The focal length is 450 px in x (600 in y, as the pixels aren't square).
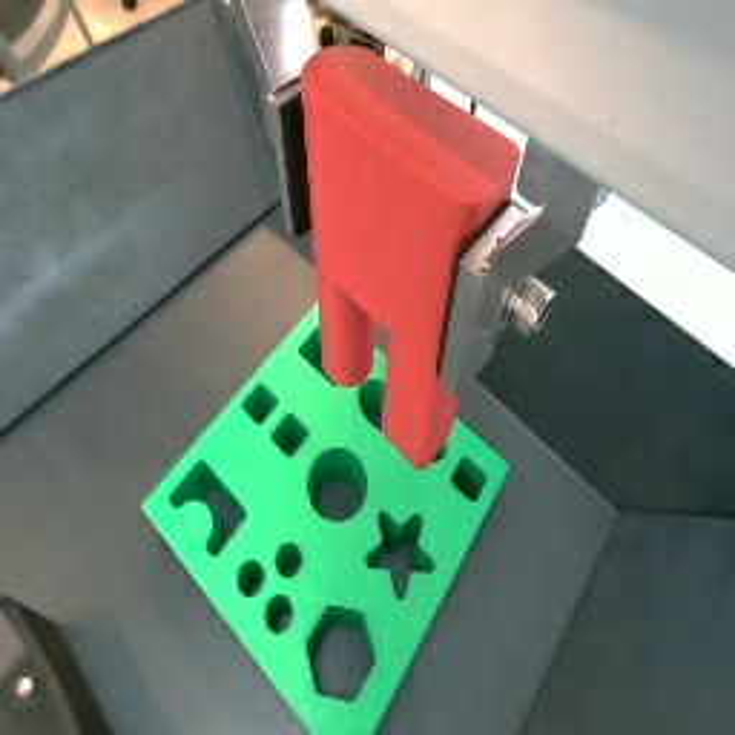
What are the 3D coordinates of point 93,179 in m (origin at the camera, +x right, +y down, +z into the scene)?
(-0.296, -0.158, 0.495)

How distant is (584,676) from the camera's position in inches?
13.90

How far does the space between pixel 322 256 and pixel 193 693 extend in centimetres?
33.4

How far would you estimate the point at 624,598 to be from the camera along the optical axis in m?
0.376

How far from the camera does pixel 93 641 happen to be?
377 millimetres

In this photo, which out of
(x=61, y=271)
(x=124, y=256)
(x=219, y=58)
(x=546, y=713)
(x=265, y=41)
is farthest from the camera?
(x=219, y=58)

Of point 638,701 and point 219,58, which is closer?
point 638,701

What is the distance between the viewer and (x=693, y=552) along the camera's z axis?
366 millimetres

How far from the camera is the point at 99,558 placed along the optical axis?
0.406m

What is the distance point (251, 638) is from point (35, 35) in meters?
1.485

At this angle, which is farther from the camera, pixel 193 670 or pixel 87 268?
pixel 87 268

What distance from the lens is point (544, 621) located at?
1.296 ft

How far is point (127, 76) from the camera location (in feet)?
1.687

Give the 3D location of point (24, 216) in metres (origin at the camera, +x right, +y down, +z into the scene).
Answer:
(-0.349, -0.118, 0.463)

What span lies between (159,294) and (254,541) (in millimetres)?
280

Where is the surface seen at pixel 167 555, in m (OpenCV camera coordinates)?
(-0.176, 0.130, 0.410)

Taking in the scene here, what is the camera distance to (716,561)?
1.154 feet

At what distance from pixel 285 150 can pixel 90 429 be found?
421 mm

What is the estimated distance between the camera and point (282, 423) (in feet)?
1.381

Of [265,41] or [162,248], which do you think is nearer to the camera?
[265,41]

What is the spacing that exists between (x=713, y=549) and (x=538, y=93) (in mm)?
411

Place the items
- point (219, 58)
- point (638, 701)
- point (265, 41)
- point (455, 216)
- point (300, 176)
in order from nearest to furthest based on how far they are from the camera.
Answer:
point (455, 216)
point (265, 41)
point (300, 176)
point (638, 701)
point (219, 58)

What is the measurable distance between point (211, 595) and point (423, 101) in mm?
325
